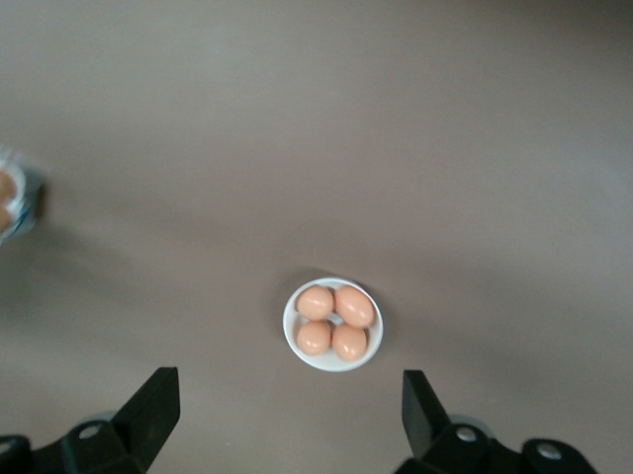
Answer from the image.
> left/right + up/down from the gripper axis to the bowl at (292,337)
0.019 meters left, 0.095 meters down.
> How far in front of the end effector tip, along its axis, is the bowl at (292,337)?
0.292 meters.
